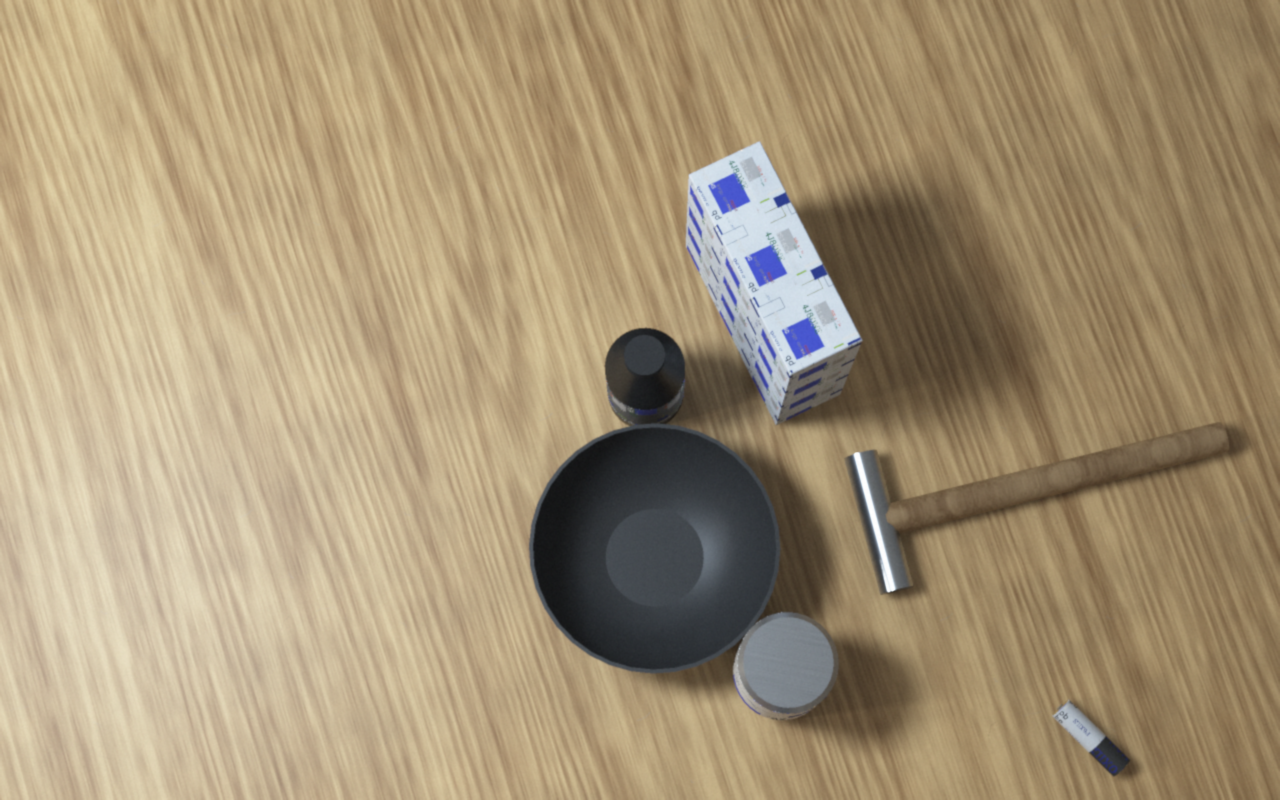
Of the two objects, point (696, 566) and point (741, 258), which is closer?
point (741, 258)

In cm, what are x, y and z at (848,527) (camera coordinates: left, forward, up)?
(-16.4, 185.1, -10.0)

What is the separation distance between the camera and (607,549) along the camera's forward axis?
184.5cm

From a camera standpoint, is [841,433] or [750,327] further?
[841,433]

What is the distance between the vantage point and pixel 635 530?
1848 millimetres

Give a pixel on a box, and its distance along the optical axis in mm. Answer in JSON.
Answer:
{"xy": [769, 283], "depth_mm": 1671}

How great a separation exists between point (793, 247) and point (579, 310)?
264 mm

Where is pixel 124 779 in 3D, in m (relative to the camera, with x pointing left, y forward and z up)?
(0.398, 1.820, -0.293)

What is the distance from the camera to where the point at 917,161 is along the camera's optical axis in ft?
6.247

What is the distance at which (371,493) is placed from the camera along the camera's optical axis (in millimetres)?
1859

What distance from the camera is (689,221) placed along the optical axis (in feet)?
5.907

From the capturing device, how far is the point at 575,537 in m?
1.835

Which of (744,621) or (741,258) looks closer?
(741,258)

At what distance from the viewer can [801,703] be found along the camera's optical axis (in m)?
1.717

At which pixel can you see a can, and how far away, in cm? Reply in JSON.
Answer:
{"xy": [785, 666], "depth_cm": 172.2}

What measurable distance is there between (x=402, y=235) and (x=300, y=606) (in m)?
0.308

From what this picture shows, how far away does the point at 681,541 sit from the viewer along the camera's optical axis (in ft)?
6.055

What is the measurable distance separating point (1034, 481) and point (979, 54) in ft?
1.172

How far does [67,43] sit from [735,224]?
61.4cm
